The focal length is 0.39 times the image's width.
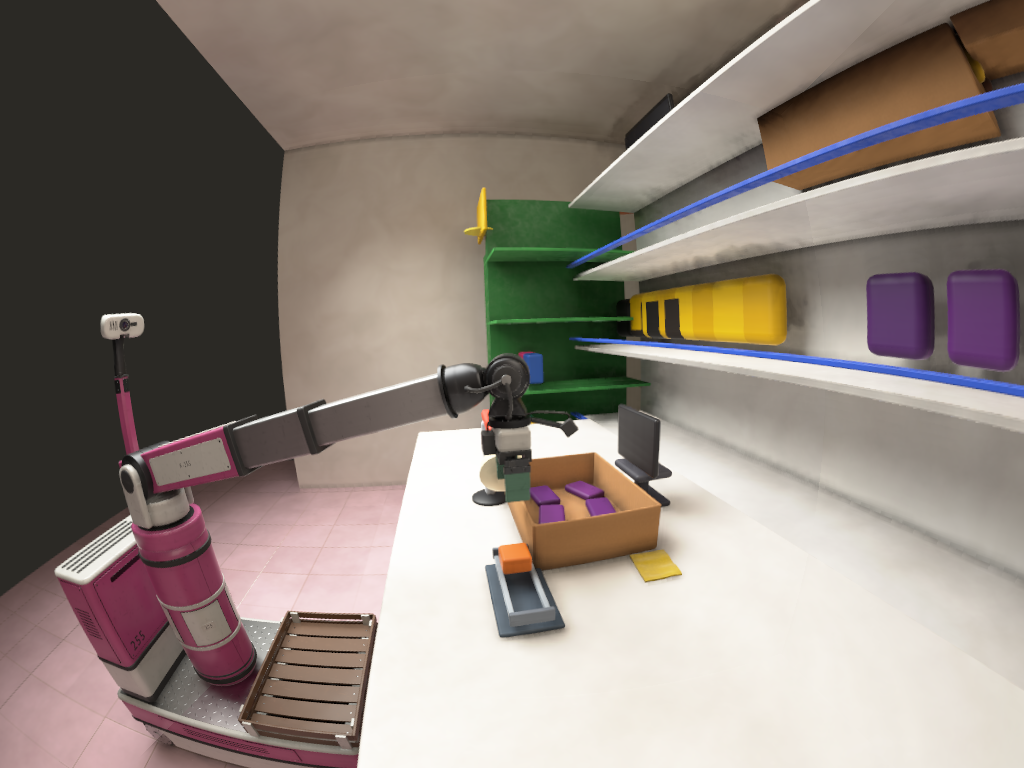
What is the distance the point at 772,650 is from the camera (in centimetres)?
42.1

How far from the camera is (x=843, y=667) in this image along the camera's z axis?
0.33m

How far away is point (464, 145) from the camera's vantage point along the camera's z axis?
2807 millimetres

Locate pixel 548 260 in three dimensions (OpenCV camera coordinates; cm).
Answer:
(23.3, -78.8, 245.6)

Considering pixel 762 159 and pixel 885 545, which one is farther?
pixel 762 159

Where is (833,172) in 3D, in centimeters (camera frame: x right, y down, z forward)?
(105.1, -69.1, 87.1)

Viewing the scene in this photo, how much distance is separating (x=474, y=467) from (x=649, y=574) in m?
0.81

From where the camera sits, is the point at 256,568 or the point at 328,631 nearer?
the point at 328,631

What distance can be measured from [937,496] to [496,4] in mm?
2614

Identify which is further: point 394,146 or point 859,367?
point 394,146

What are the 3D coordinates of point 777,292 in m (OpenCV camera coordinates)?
(0.924, -0.318, 1.150)

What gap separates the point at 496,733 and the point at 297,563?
1.98 metres

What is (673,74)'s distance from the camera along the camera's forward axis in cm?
185.1

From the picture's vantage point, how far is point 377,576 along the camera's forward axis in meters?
1.80

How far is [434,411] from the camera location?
0.62m

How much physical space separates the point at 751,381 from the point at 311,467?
3.12 metres

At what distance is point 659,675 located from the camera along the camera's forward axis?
17.06 inches

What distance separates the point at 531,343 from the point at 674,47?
2.08 metres

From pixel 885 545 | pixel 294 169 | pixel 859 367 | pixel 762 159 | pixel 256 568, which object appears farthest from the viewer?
pixel 294 169

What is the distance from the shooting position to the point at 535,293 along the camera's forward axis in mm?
2491

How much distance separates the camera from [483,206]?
222.2 cm

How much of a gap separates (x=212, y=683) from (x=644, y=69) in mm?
3493

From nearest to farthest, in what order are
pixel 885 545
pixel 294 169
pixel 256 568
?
pixel 885 545 → pixel 256 568 → pixel 294 169
